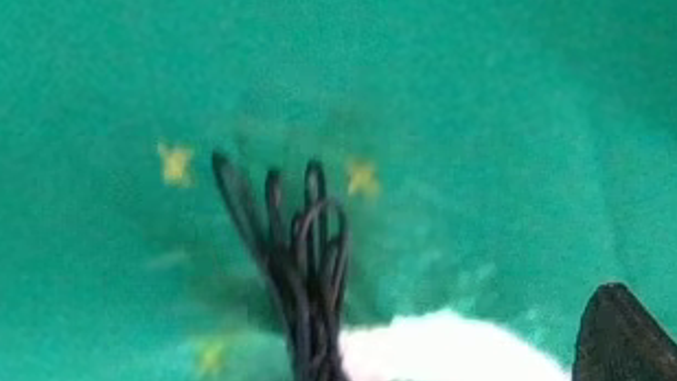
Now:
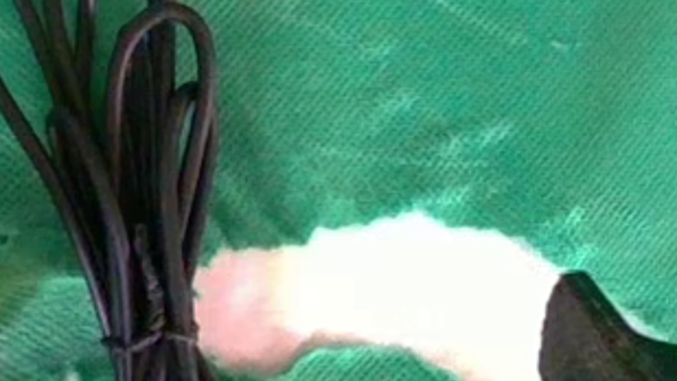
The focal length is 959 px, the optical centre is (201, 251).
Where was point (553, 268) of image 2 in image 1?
[522, 342]
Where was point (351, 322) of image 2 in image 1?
[412, 373]
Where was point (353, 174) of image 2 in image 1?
[413, 289]
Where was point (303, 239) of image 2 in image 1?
[387, 323]
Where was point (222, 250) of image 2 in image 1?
[345, 329]
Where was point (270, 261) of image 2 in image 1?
[369, 337]
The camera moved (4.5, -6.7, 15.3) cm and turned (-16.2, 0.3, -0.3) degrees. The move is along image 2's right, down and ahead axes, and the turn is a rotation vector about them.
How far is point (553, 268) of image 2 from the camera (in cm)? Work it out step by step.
In image 1: (522, 342)
Lens distortion: small
Without the rotation = (522, 342) rotated by (16.2, -0.3, 0.3) degrees = (521, 70)
Disparity in y = 70 - 268 = -198 px
Pixels from centre = 70 - 251 = -181 px
Depth = (focal length * move down - pixels from centre * move ahead) / disparity = (959 * (-6.7) - (-181) * 15.3) / (-198) = (-6425.3 - (-2769.3)) / (-198) = -3656 / (-198) = 18.5 cm
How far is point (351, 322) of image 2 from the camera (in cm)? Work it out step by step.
In image 1: (412, 373)
Lens distortion: small
Without the rotation = (412, 373) rotated by (16.2, -0.3, 0.3) degrees = (408, 101)
Disparity in y = 101 - 322 = -221 px
Pixels from centre = 101 - 251 = -150 px
Depth = (focal length * move down - pixels from centre * move ahead) / disparity = (959 * (-6.7) - (-150) * 15.3) / (-221) = (-6425.3 - (-2295)) / (-221) = -4130.3 / (-221) = 18.7 cm
